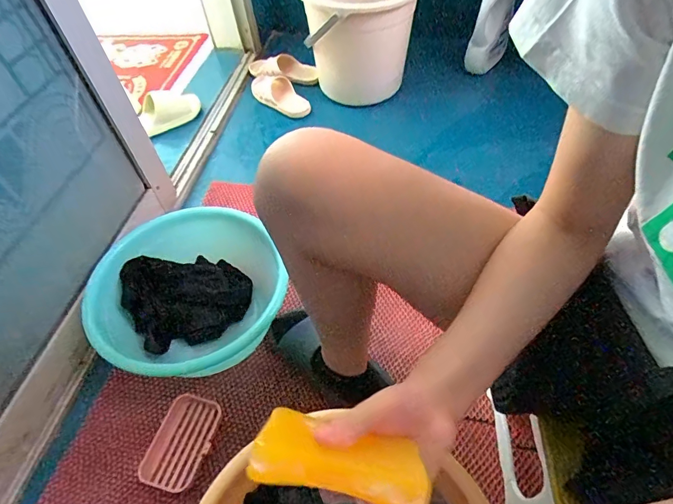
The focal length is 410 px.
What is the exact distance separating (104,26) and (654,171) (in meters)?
1.38

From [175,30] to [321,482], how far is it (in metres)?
1.40

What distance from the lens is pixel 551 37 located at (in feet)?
0.91

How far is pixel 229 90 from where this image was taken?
115.6 centimetres

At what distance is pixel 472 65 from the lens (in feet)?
3.76

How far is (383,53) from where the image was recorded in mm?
1013

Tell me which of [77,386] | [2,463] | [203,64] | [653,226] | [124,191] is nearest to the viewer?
[653,226]

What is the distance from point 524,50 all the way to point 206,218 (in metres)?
0.61

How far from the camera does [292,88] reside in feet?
3.69

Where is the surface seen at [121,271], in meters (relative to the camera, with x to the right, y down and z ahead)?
(-0.371, 0.033, 0.713)

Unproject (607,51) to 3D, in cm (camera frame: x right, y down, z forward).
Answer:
(16.2, -12.0, 24.7)

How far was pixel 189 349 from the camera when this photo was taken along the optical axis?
72.3cm

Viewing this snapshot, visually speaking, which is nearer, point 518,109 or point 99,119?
point 99,119

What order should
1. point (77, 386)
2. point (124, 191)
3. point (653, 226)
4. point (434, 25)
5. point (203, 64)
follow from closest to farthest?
point (653, 226)
point (77, 386)
point (124, 191)
point (434, 25)
point (203, 64)

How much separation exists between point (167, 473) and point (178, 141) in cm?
76.8

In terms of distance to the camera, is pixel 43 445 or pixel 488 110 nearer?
pixel 43 445

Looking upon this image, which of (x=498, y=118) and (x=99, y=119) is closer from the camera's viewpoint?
(x=99, y=119)

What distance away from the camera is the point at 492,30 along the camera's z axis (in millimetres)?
1089

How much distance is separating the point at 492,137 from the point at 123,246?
41.92 inches

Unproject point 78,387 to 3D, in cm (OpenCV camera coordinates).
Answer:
(-42.7, 22.5, 68.3)

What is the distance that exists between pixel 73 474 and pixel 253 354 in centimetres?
32.7

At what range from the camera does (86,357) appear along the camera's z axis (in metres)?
0.70

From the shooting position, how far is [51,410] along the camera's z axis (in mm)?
647
